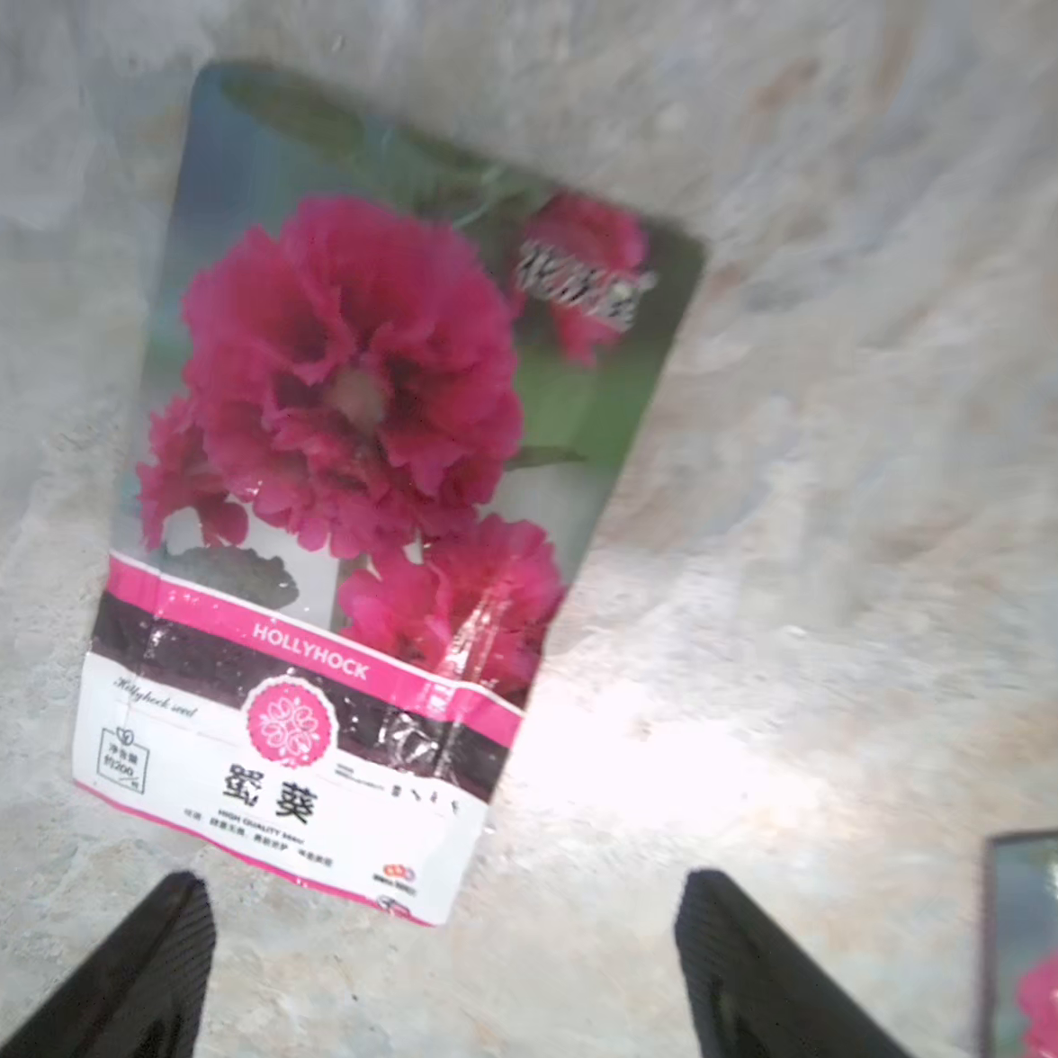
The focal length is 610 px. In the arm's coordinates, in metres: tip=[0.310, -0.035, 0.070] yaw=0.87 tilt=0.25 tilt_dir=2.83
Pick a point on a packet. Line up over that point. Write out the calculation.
Packet: at (413, 324)
Going straight down, the gripper lands at: (464, 703)
Error right in the image ≈ -0.013 m
Error up in the image ≈ 0.086 m
Image right, in the arm's axes = (cos(yaw), sin(yaw)) = (cos(0.87), sin(0.87)) = (0.645, 0.764)
Image up, in the arm's axes = (-sin(yaw), cos(yaw)) = (-0.764, 0.645)
Move = error right · image right + error up · image up = -0.013 · (0.645, 0.764) + 0.086 · (-0.764, 0.645) = (-0.074, 0.046) m
Target = tip + move = (0.310, -0.035) + (-0.074, 0.046) = (0.236, 0.011) m
Length of the move = √((-0.074)² + 0.046²) = 0.087 m
Lined up before the move (within 0.02 m)? 0.087 ≥ 0.02, so no
